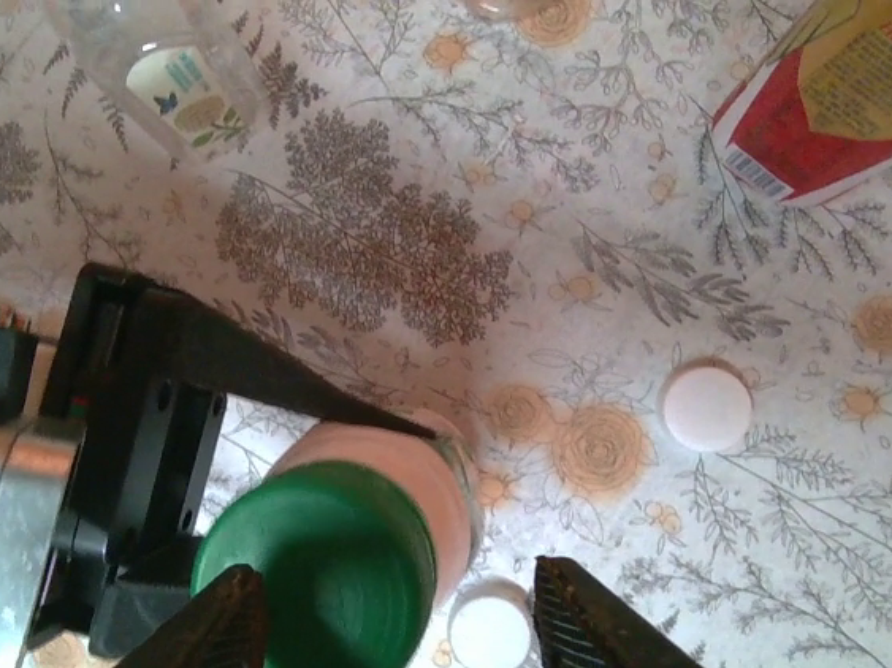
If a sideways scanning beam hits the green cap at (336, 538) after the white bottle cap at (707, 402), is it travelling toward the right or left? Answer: left
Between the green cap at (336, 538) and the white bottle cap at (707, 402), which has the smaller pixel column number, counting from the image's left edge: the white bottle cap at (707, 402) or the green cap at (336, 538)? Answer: the green cap
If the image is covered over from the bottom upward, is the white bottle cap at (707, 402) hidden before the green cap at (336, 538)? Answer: no
